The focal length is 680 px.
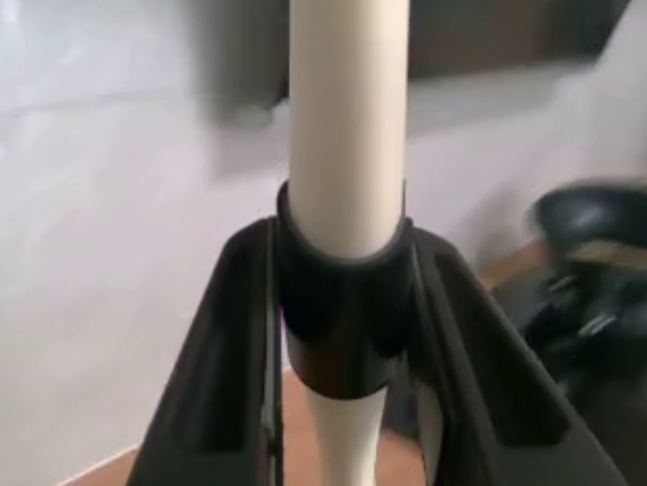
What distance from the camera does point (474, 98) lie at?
1.050m

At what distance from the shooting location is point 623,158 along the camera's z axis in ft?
4.900

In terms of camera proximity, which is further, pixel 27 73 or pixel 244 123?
pixel 244 123

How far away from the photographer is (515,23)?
0.949 m

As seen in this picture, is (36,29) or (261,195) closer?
(36,29)

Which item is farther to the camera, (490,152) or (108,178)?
(490,152)

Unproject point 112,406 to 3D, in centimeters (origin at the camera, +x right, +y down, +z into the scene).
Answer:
(-25.7, 19.9, 79.8)

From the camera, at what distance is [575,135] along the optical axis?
1310 millimetres

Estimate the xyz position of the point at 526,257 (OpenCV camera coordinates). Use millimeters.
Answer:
(361, 26, 1213)

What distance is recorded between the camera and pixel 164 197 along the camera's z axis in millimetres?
785

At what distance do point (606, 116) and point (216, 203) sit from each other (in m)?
0.907

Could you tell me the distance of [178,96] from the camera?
2.515 ft

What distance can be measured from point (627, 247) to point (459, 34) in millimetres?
467

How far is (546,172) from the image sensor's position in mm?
1271

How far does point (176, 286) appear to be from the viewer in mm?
832

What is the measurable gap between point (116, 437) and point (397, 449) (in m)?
0.347

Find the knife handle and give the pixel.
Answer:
(348, 85)

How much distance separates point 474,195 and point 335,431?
102.2 cm
